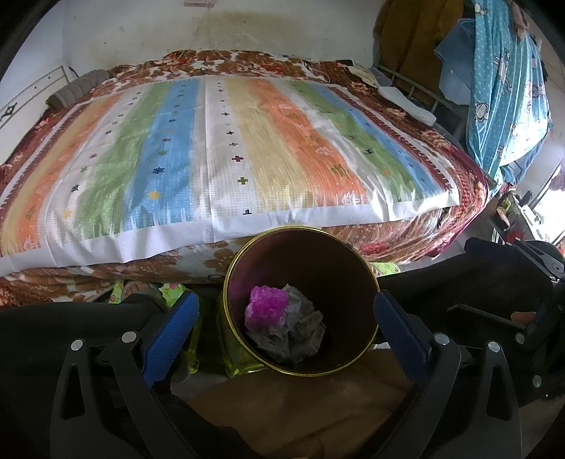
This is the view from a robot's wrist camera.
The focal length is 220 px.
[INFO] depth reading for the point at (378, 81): 1054 millimetres
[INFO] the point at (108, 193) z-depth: 274 millimetres
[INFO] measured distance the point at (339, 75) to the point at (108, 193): 1325 millimetres
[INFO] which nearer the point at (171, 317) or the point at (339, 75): the point at (171, 317)
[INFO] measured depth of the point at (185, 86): 631 millimetres
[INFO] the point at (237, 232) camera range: 338 millimetres
